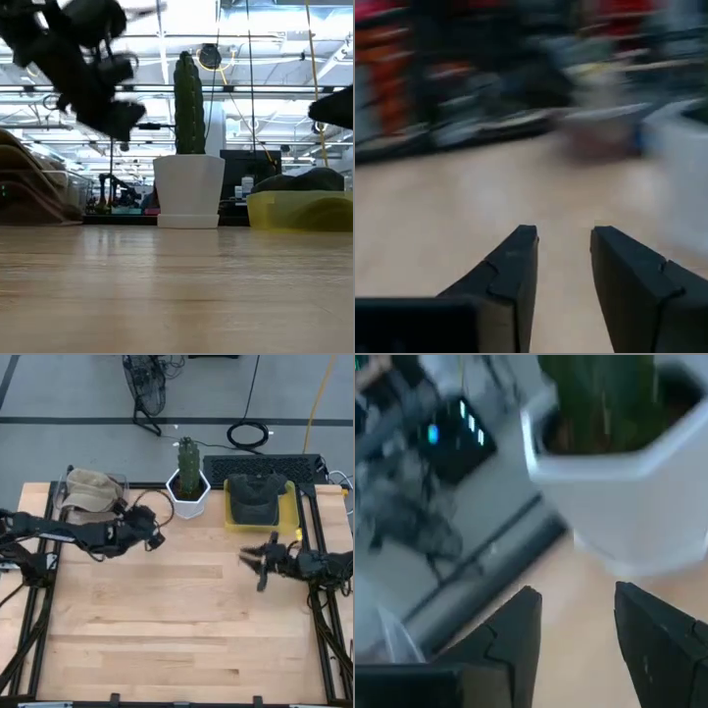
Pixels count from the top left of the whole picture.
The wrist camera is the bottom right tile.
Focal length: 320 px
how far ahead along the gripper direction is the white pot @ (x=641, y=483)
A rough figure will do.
8 cm more.
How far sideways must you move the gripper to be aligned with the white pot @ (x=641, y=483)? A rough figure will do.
From here, 4 cm right.
